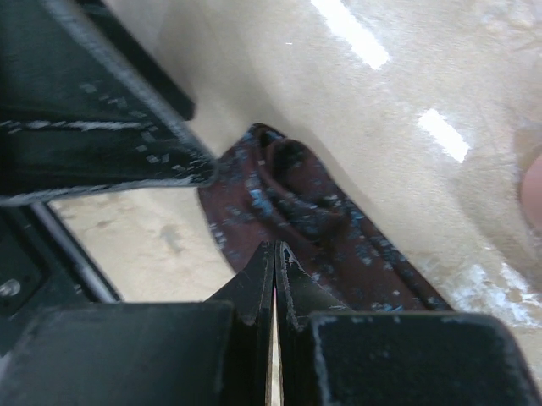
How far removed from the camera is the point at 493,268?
0.17 metres

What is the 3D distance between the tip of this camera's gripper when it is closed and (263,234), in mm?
8

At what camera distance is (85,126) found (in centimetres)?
10.9

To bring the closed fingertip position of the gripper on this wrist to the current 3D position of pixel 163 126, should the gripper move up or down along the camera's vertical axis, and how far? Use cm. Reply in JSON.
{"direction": "up", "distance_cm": 4.8}

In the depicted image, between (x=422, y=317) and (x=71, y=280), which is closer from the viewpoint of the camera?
(x=422, y=317)

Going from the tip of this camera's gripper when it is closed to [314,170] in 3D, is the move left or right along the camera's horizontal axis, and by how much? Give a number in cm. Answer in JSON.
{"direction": "right", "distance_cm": 2.0}

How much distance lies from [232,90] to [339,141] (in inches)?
2.79

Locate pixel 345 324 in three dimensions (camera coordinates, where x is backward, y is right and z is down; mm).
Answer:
(-32, 7, 11)

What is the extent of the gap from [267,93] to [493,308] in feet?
0.56

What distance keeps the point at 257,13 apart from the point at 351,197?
117 millimetres

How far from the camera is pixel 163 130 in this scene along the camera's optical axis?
0.12 meters

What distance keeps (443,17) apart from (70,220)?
28.0cm

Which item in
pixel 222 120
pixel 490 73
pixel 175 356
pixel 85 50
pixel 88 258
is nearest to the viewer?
pixel 175 356

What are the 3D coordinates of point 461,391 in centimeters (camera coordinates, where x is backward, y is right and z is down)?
(-2.9, 1.6, 1.6)

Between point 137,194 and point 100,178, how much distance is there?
120 mm

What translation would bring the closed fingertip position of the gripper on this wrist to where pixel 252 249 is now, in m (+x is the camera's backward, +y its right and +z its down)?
(-0.008, -0.010, 0.002)

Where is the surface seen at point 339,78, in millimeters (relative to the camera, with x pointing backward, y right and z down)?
(-179, 33, -70)

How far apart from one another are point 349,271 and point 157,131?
120 millimetres

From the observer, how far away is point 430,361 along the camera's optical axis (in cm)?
3.0

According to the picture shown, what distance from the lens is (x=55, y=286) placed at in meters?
0.27

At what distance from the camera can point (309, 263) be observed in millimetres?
174

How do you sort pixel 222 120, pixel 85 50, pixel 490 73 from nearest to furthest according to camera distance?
pixel 85 50
pixel 490 73
pixel 222 120

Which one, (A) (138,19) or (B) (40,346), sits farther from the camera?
(A) (138,19)

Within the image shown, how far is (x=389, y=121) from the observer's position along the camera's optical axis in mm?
175

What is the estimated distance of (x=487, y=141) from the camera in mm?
163

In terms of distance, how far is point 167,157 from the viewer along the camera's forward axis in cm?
12.7
